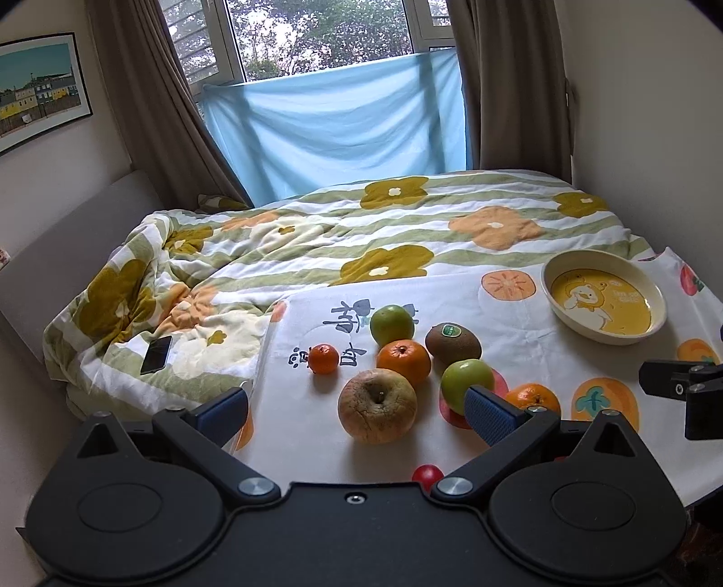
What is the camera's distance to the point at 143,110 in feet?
4.000

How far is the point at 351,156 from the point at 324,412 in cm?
151.7

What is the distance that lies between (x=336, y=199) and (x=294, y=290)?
594mm

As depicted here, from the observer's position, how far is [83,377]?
2.301ft

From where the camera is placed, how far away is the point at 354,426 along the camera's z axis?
0.282 m

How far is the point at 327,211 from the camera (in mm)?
1258

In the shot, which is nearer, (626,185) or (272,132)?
(626,185)

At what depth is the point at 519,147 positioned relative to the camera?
133.7 centimetres

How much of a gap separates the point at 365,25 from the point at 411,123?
57.3 cm

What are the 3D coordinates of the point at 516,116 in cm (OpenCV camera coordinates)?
(74.3, -90.9, 123.3)

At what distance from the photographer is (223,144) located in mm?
1527

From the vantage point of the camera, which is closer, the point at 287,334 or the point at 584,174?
the point at 287,334

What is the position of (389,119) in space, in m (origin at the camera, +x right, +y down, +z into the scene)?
(0.165, -0.952, 1.459)

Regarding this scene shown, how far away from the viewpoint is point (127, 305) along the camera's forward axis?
2.835 ft

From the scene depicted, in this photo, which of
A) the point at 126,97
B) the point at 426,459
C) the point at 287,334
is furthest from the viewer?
the point at 126,97

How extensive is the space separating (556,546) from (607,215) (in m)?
1.175

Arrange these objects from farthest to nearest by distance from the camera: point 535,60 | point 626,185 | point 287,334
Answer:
point 535,60
point 626,185
point 287,334

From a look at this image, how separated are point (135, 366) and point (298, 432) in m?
0.645

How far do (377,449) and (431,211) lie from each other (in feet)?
3.130

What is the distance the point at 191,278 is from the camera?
1050 millimetres

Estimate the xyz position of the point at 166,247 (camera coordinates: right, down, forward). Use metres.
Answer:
(-0.718, -0.249, 1.121)

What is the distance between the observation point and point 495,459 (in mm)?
69

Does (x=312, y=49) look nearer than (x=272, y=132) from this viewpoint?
Yes
